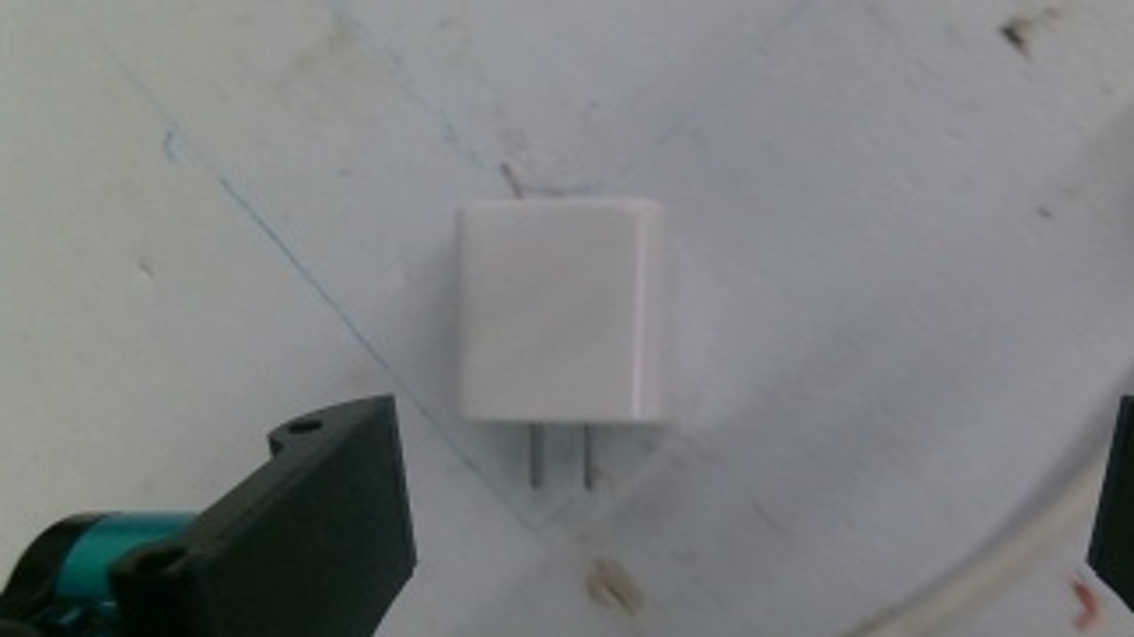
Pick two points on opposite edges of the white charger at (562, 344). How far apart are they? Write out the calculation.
Real size ≈ 4.3 cm
Opposite edges: (463, 344), (663, 344)
Apparent size = 663 − 463 = 200 px
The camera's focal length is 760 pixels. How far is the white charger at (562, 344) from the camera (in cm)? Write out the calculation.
Depth = focal length × real size / apparent size = 760 × 4.3 / 200 = 16.3 cm
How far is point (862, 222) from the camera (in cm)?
18.4
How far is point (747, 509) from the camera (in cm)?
18.7
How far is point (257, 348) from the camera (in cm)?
20.1
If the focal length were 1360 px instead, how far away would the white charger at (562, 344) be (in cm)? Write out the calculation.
Depth = focal length × real size / apparent size = 1360 × 4.3 / 200 = 29.2 cm
